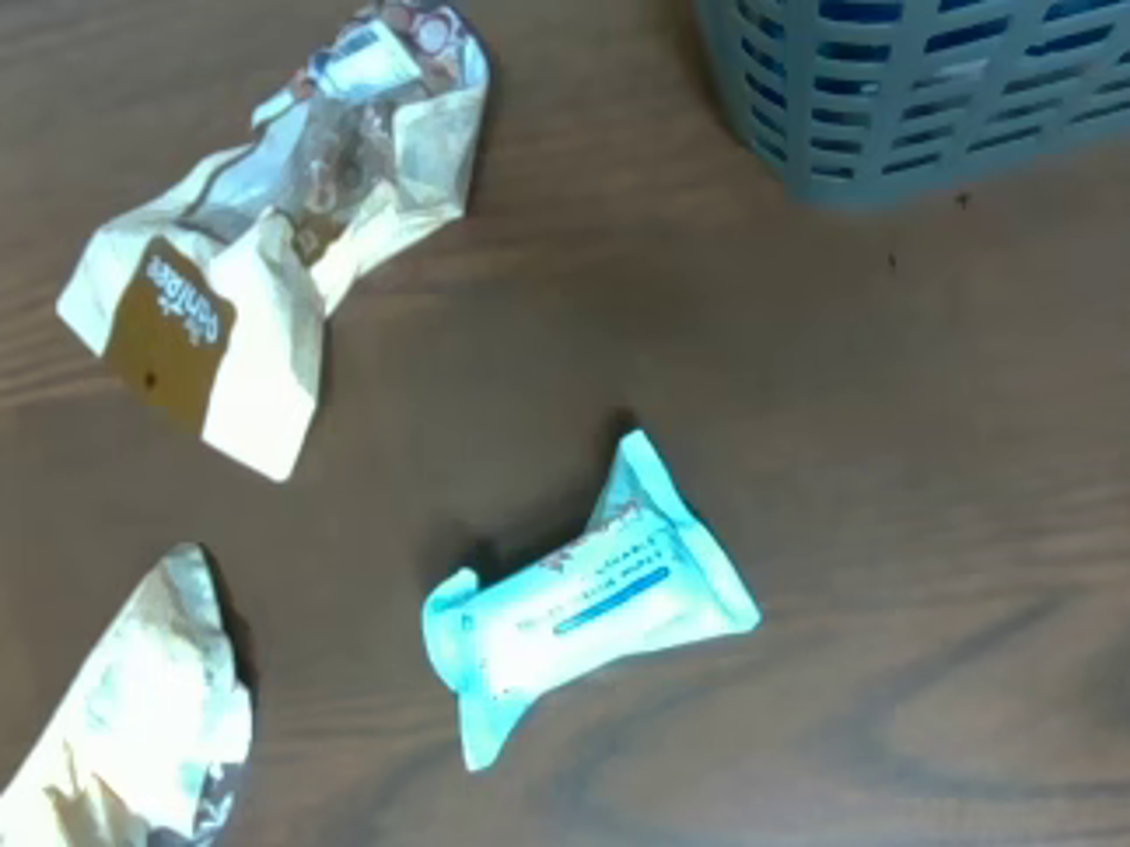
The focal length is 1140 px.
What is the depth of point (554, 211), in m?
0.49
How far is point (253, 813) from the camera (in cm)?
47.1
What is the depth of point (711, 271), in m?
0.48
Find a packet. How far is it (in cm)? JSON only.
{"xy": [638, 589], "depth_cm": 41.5}
